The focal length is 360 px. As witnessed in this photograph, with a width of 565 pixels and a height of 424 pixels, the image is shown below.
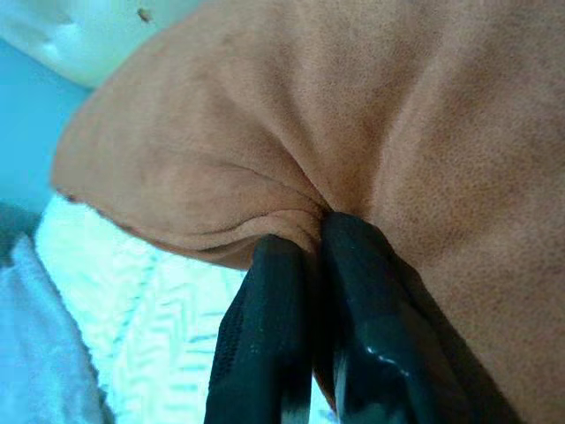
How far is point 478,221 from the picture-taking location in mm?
77

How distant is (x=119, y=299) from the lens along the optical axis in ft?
1.44

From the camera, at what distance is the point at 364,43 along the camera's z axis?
0.313 ft

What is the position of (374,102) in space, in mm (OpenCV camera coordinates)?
(24, -30, 96)

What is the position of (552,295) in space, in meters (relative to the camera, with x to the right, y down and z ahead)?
(0.050, 0.016, 0.066)

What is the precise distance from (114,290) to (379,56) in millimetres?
466

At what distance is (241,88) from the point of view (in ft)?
0.39

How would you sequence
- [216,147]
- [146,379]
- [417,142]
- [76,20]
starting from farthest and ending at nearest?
[76,20] → [146,379] → [216,147] → [417,142]

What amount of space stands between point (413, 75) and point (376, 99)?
1.1 centimetres

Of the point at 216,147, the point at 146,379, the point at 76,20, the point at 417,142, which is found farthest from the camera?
the point at 76,20

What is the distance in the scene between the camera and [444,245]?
0.08m

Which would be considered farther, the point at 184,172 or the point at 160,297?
the point at 160,297

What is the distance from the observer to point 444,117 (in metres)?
0.08

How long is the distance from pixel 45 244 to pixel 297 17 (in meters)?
0.90

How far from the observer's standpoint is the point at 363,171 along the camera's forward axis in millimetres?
99

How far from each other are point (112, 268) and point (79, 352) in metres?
0.11

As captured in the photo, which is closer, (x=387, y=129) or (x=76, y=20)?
(x=387, y=129)

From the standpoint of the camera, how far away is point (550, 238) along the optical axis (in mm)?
68

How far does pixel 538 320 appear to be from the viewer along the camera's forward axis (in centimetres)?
6.6

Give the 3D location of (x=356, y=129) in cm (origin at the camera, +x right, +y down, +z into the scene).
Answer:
(2.0, -2.3, 9.9)

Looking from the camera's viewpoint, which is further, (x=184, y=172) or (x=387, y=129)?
(x=184, y=172)

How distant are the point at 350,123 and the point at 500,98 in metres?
0.04

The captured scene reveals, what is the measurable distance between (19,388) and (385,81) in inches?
24.84
